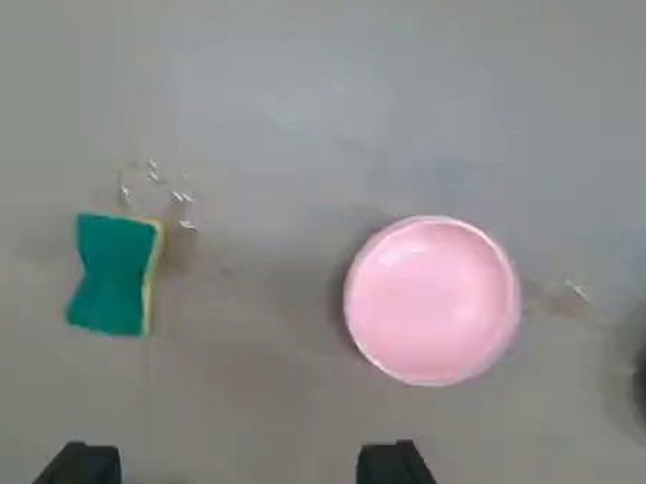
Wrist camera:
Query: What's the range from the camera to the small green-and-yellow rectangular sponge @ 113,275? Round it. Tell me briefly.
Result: From the lens, the small green-and-yellow rectangular sponge @ 113,275 is about 0.46m away.
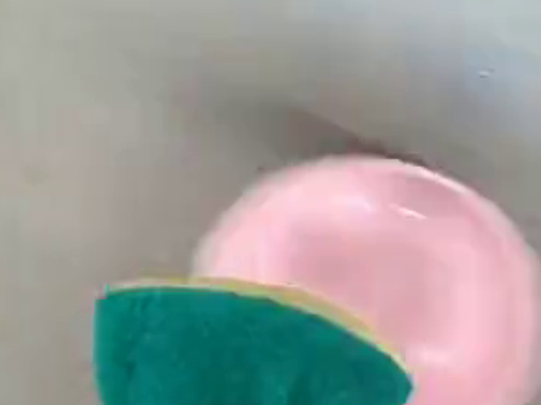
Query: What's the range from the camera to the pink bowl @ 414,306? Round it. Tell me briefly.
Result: From the lens, the pink bowl @ 414,306 is about 0.32m away.
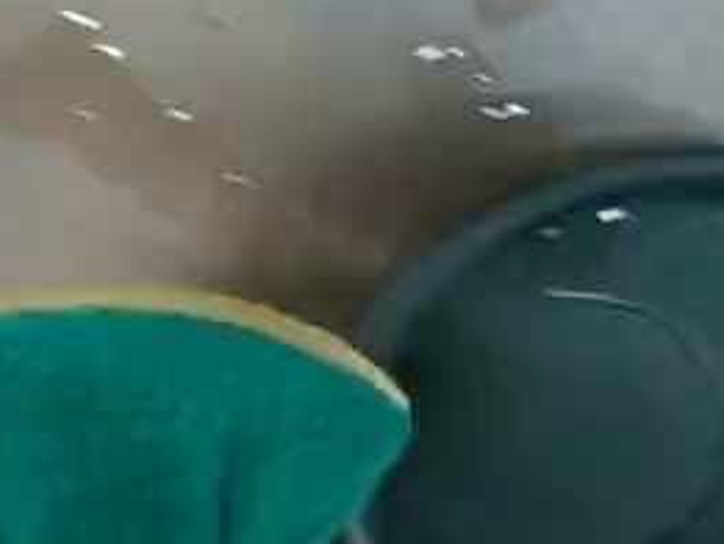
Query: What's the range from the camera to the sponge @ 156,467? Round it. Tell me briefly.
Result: From the lens, the sponge @ 156,467 is about 0.13m away.
